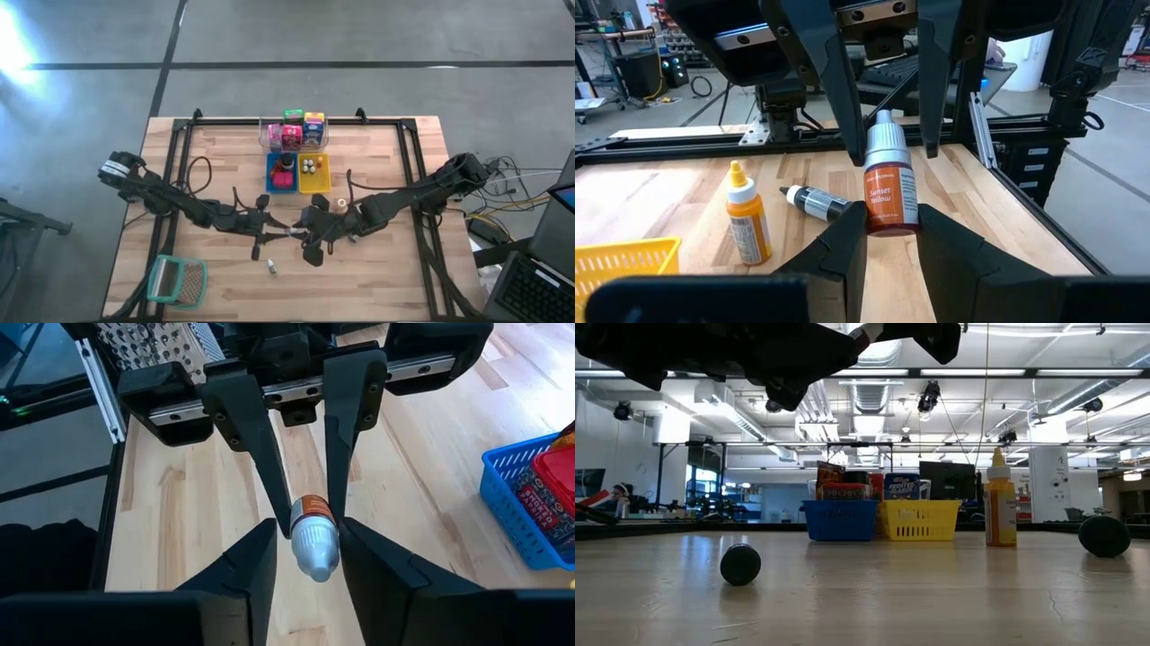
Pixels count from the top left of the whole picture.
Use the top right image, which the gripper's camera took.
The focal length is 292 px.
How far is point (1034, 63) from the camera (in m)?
3.635
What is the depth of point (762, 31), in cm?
14.5
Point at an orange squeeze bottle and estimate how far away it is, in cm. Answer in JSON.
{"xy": [745, 214], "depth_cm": 28.7}
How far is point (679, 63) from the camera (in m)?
4.143
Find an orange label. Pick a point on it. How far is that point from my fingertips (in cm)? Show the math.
Where the fingertips would meet: pixel (892, 214), depth ≈ 11.0 cm
Orange label: pixel (888, 183), depth ≈ 9.7 cm
Ahead = object depth - fingertip depth = 9.7 - 11.0 = -1.3 cm
Right of the fingertips ≈ -0.2 cm
Down from the fingertips ≈ -1.3 cm
Total distance = sqrt(ahead^2 + right^2 + down^2) = sqrt((-1.3)^2 + (-0.2)^2 + (-1.3)^2) = 1.8 cm
